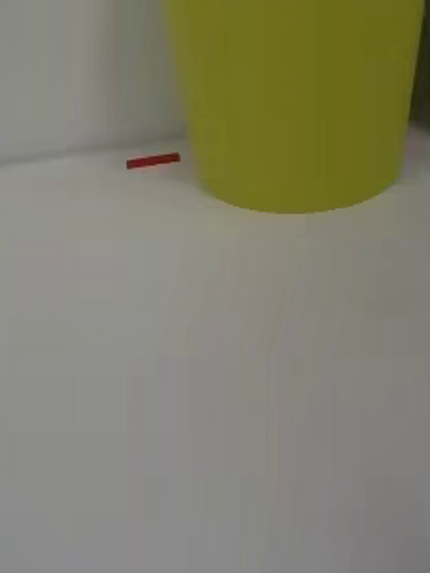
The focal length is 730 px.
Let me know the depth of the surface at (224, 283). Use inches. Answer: 17.7 inches.
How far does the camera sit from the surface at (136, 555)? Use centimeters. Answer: 28.8 centimeters.
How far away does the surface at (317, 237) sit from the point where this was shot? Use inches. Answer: 19.2 inches.
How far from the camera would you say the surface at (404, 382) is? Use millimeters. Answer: 357 millimeters.
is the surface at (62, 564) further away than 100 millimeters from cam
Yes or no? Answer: Yes.
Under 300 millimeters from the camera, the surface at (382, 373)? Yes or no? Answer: No.
